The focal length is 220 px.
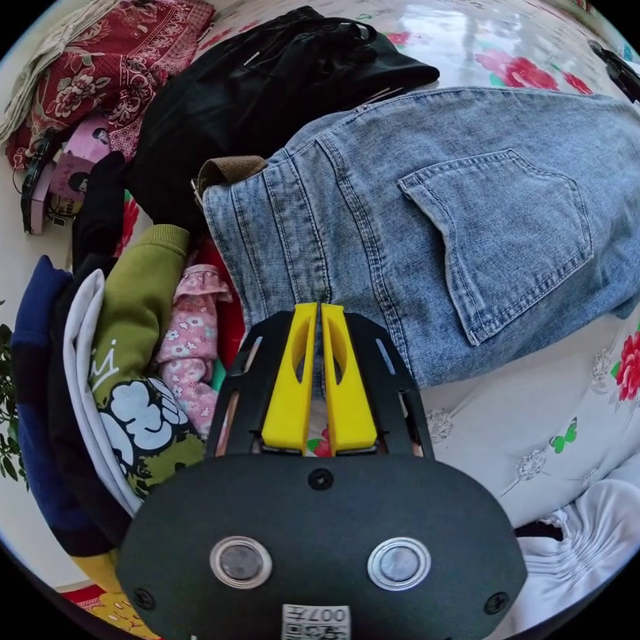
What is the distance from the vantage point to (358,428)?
66 millimetres

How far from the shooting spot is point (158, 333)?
0.154 meters

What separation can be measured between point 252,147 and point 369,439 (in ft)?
0.735

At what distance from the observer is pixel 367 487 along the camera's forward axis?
4.6 cm

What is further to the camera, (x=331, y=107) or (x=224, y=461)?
(x=331, y=107)

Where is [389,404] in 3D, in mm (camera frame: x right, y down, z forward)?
(23, 29, 71)

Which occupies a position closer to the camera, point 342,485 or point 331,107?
point 342,485

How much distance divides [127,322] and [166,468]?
4.24 inches

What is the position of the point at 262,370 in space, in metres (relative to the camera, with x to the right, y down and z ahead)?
(-0.022, 0.019, 0.082)

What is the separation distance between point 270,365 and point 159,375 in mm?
142

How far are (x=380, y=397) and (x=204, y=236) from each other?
0.242 m

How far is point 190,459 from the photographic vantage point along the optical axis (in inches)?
5.05

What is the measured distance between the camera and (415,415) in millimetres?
68

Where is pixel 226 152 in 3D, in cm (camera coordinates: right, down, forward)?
(-8.4, -14.5, 15.2)

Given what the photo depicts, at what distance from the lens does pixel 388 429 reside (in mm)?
64

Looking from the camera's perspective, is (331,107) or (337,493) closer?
(337,493)

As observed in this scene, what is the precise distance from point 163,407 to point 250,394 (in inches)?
4.48

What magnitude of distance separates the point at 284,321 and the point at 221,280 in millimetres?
130

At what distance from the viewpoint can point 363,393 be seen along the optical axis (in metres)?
0.076

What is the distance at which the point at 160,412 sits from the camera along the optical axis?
12.7cm

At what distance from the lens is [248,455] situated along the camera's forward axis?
0.171 ft
